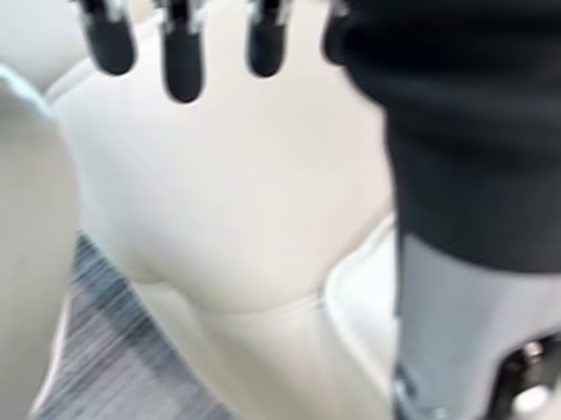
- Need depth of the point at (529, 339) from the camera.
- 7.4 centimetres
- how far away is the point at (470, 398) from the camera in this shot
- 8.1 centimetres
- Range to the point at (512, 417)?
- 8.4 centimetres
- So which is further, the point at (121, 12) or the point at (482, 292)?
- The point at (121, 12)
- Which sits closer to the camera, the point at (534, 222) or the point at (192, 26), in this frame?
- The point at (534, 222)
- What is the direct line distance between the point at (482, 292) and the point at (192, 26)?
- 12.4 centimetres
